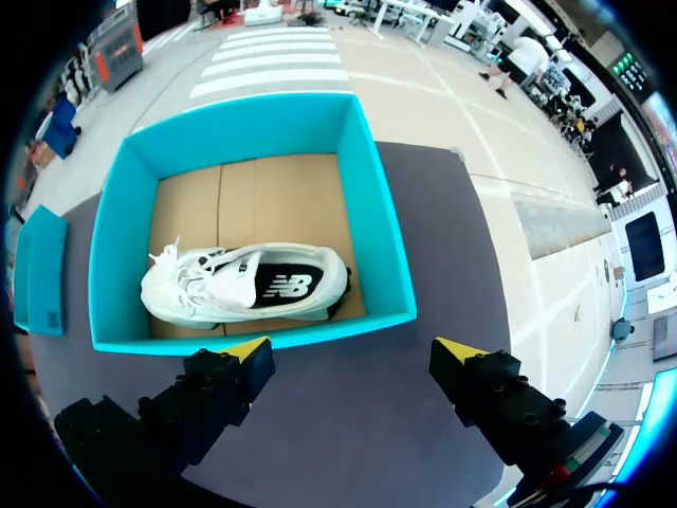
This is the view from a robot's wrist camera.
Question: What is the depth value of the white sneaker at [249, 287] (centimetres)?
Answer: Approx. 18.9 centimetres

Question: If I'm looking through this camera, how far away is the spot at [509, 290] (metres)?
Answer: Approx. 1.369 metres

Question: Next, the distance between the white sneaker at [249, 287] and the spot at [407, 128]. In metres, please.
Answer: Approx. 1.767 metres

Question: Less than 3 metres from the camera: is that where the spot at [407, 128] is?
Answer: Yes

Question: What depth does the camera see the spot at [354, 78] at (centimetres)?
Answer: Approx. 156.8 centimetres

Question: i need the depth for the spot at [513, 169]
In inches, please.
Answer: Approx. 70.3 inches

